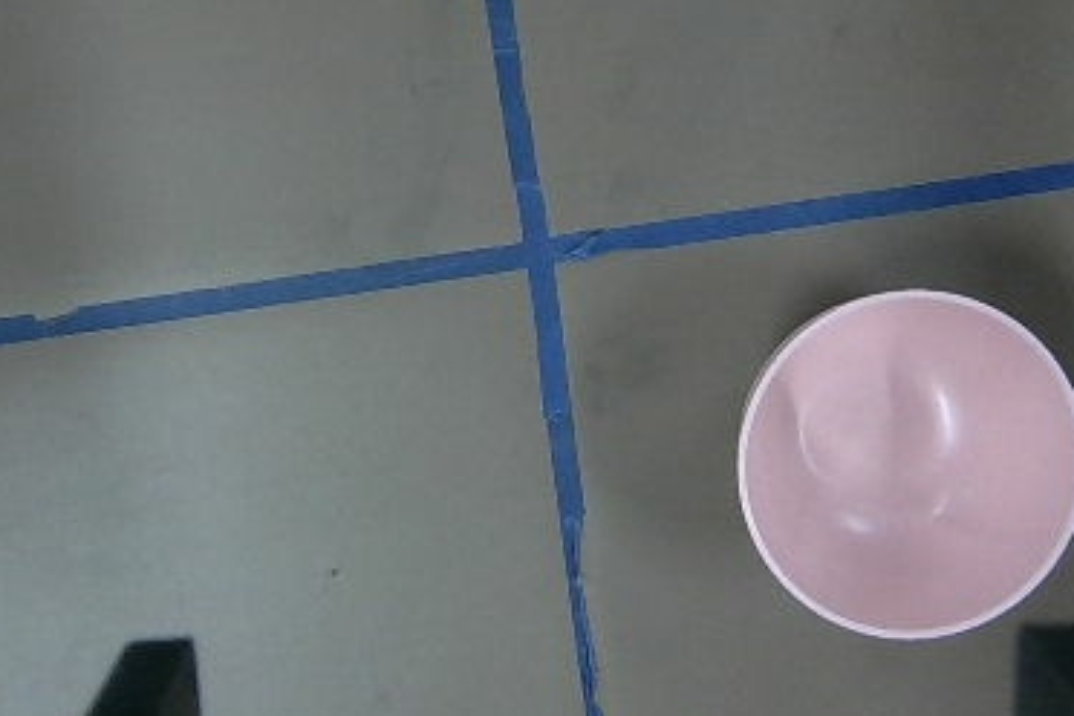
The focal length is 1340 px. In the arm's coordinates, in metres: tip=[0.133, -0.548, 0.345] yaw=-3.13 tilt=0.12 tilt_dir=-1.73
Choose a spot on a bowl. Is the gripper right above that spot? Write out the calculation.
Bowl: at (913, 451)
Spot straight below the gripper: (522, 348)
Gap right in the image ≈ 0.147 m
Gap up in the image ≈ -0.042 m
Image right, in the arm's axes = (cos(yaw), sin(yaw)) = (cos(-3.13), sin(-3.13)) = (-1.000, -0.012)
Image up, in the arm's axes = (-sin(yaw), cos(yaw)) = (0.012, -1.000)
Move = gap right × image right + gap up × image up = 0.147 × (-1.000, -0.012) + (-0.042) × (0.012, -1.000) = (-0.148, 0.040) m
Target = tip + move = (0.133, -0.548) + (-0.148, 0.040) = (-0.015, -0.508) m
Length of the move = √((-0.148)² + 0.040²) = 0.153 m
Lined up (within 0.02 m)? 0.153 ≥ 0.02, so no
